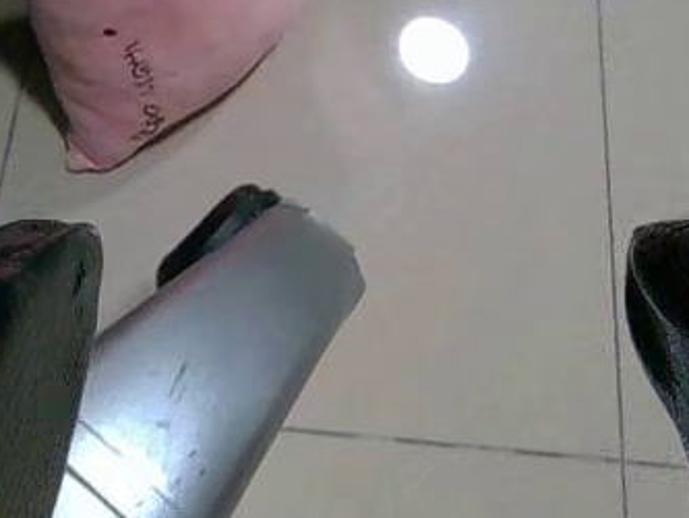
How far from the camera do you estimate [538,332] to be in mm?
779

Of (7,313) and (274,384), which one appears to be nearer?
(7,313)

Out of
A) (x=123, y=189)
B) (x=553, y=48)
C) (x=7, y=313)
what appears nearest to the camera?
(x=7, y=313)

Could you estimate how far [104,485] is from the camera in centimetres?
20.2

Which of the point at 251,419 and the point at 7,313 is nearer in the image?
the point at 7,313

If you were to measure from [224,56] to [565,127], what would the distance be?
0.377 metres

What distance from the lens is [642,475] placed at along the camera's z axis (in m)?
0.777

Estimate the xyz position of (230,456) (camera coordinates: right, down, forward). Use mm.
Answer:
(-32, 53, 234)

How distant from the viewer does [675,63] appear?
909 mm

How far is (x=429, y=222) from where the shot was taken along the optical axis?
2.543 feet

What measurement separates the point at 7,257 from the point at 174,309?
173 mm

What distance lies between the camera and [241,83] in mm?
750

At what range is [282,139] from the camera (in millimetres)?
750

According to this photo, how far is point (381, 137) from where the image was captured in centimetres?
78.2

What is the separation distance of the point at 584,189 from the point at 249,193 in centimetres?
52.7

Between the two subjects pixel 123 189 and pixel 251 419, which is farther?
pixel 123 189

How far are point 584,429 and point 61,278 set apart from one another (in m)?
0.737

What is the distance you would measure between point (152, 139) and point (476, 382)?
1.153 ft

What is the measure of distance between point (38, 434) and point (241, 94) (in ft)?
2.257

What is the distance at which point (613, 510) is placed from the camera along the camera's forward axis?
0.760 metres

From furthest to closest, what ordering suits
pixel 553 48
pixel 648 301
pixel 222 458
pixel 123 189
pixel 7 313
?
pixel 553 48
pixel 123 189
pixel 222 458
pixel 648 301
pixel 7 313

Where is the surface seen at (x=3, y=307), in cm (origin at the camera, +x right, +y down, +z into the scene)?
(-3.0, 0.4, 7.2)

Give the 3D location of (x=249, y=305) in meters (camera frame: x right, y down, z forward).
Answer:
(-0.032, 0.015, 0.275)
